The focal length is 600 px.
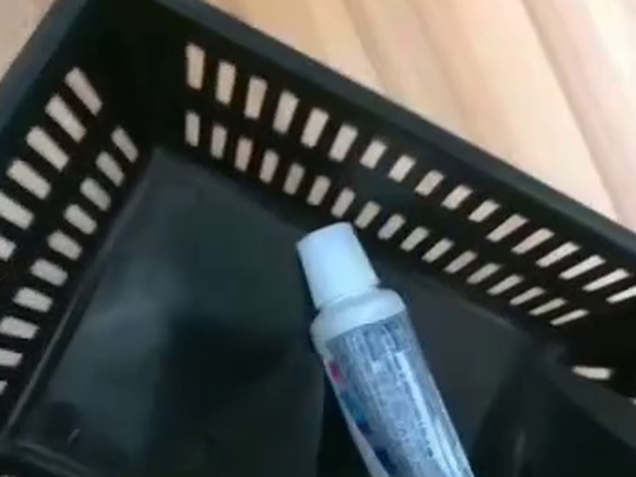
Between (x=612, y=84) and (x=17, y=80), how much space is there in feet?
0.56

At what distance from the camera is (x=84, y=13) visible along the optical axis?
115 mm

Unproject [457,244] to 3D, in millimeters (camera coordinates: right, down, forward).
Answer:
(35, 2, 149)

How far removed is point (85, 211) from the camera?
0.466ft

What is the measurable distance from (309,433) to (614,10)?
0.18m

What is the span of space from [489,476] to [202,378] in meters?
0.08

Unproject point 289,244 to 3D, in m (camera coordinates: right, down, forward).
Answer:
(-0.007, 0.002, 0.164)

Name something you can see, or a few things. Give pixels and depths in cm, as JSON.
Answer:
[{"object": "small white-and-blue tube", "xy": [392, 400], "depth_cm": 13.5}]

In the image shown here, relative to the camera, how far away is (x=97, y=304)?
0.505 feet

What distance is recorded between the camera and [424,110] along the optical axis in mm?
180

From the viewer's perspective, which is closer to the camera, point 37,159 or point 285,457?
point 285,457

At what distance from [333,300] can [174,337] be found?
0.04 m

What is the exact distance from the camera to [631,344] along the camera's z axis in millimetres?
145

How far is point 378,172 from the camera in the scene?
13.6 centimetres

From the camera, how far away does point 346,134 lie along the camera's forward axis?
0.16 metres

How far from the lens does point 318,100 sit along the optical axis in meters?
0.12

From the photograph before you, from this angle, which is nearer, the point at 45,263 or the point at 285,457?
the point at 285,457

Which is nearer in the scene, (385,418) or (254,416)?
(254,416)
